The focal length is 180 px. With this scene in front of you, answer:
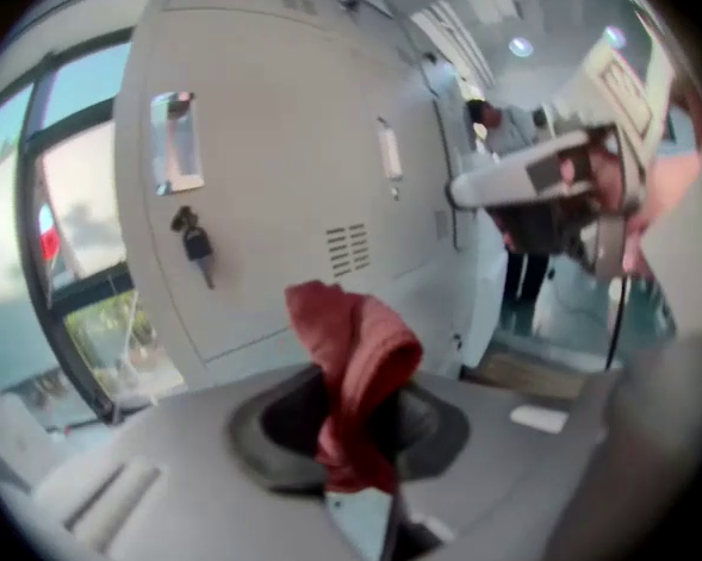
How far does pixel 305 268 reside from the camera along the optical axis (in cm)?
20.1

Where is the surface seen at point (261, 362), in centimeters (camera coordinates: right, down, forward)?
(-10.2, 9.6, 18.4)

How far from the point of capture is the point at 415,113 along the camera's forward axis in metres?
0.290

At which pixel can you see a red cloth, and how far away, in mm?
[358, 338], 89 mm

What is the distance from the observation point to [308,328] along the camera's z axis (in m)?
0.096

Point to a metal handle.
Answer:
(175,141)

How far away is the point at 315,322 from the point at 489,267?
0.900 metres

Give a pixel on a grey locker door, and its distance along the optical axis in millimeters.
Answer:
(274, 145), 150 millimeters

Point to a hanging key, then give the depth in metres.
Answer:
(196, 249), 0.121 metres

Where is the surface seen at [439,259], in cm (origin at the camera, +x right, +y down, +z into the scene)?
(21.8, -5.2, 41.9)

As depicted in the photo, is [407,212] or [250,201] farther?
[407,212]

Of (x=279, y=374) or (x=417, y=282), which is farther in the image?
(x=417, y=282)

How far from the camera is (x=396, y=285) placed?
0.318 metres

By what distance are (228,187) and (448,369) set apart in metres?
0.913

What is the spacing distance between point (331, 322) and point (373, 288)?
0.190 meters

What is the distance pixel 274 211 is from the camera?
0.167m

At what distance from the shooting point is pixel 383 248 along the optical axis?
279mm

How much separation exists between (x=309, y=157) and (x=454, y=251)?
46.9cm

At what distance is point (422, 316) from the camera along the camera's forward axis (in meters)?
0.408

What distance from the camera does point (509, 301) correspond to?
138.5cm

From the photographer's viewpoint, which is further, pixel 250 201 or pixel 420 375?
pixel 250 201
